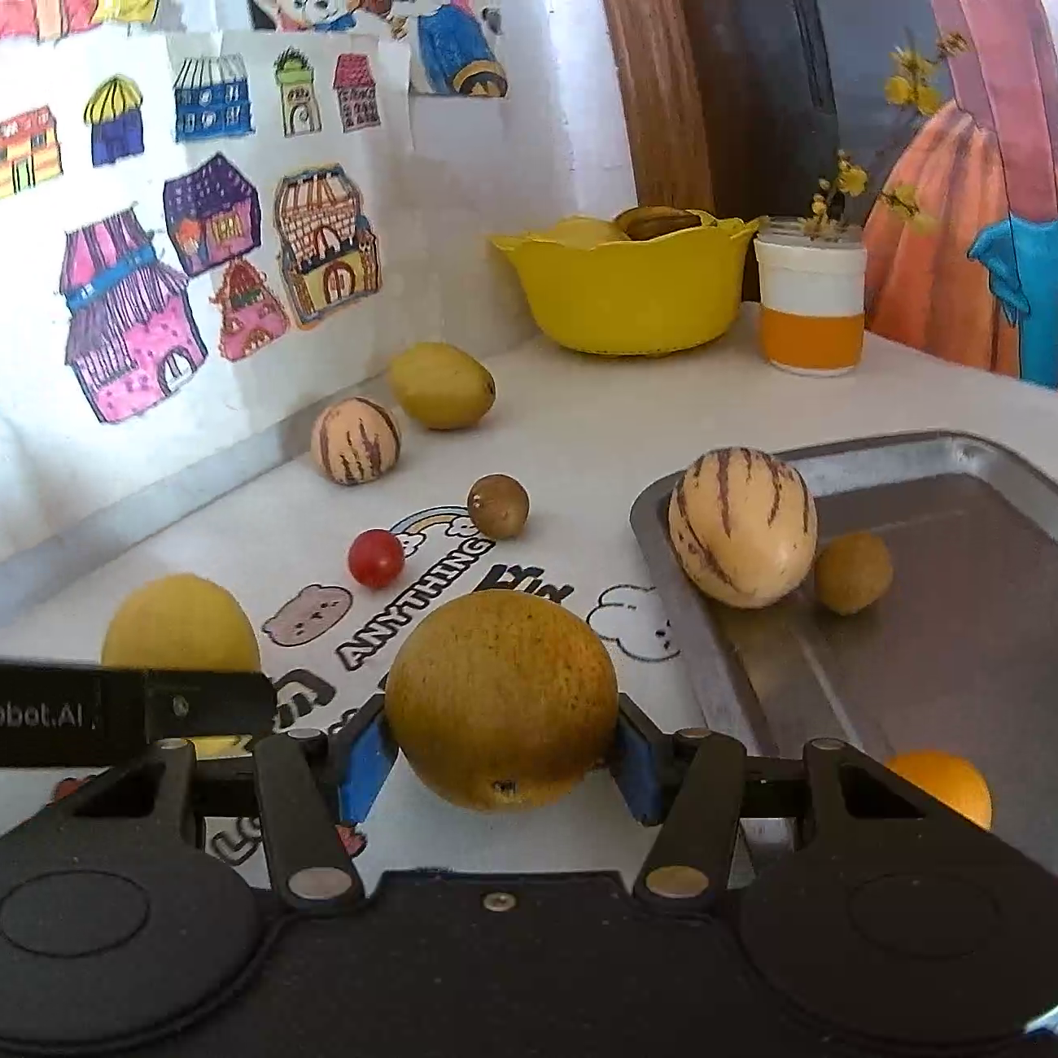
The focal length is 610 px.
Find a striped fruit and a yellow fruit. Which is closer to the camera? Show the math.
Striped fruit: at (744, 523), depth ≈ 17.5 cm
Yellow fruit: at (500, 692), depth ≈ 10.7 cm
Comparison: 10.7 < 17.5
Closer to the camera: yellow fruit
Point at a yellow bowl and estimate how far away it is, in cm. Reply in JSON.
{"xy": [657, 295], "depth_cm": 38.3}
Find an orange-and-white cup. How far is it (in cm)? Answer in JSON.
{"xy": [811, 281], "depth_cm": 33.7}
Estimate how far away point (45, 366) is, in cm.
23.3
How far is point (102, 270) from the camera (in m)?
0.24
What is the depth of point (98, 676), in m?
0.10
